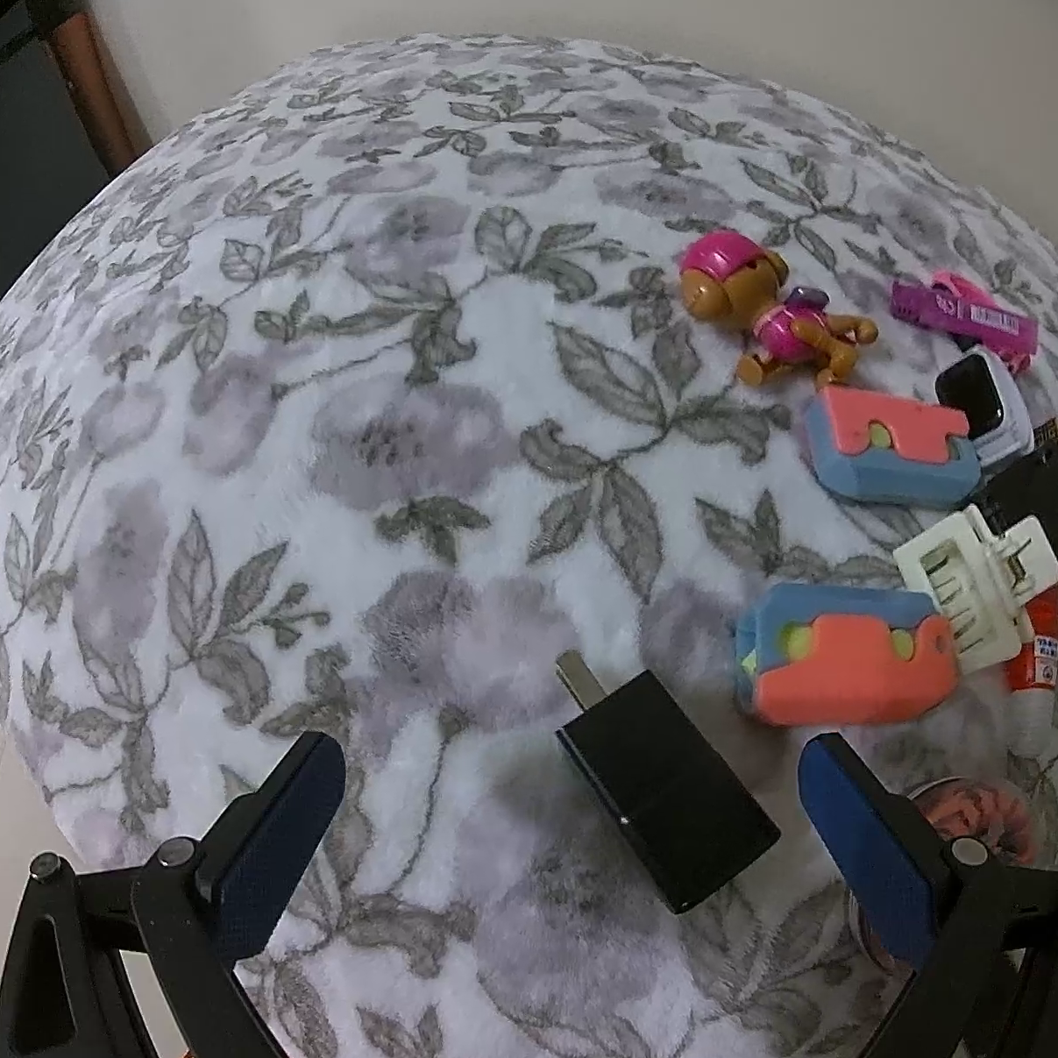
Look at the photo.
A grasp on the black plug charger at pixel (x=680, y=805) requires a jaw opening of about 2.6 centimetres.
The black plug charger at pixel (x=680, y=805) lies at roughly 10.7 centimetres from the camera.
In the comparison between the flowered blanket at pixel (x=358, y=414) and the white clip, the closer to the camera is the white clip.
